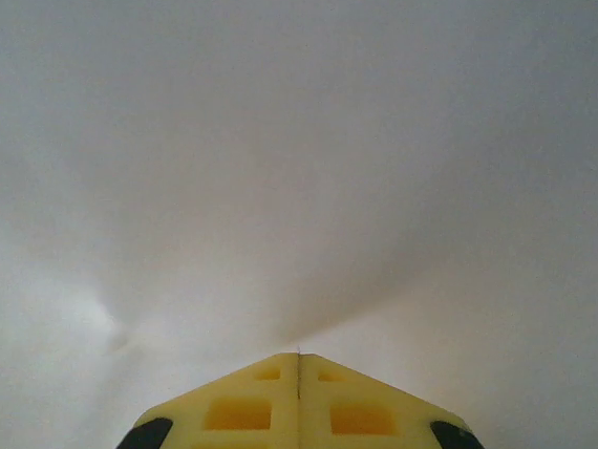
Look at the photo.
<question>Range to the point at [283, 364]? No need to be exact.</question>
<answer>Somewhere near 3 in.</answer>
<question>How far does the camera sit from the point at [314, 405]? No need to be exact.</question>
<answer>Its depth is about 3 in.</answer>
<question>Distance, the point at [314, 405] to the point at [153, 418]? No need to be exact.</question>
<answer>They're about 1 in apart.</answer>
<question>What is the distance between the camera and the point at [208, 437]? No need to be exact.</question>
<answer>That's 2 in.</answer>
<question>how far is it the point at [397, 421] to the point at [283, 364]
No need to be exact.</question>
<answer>I get 1 in.</answer>
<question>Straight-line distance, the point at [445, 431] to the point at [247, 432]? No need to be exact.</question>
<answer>It's about 1 in.</answer>
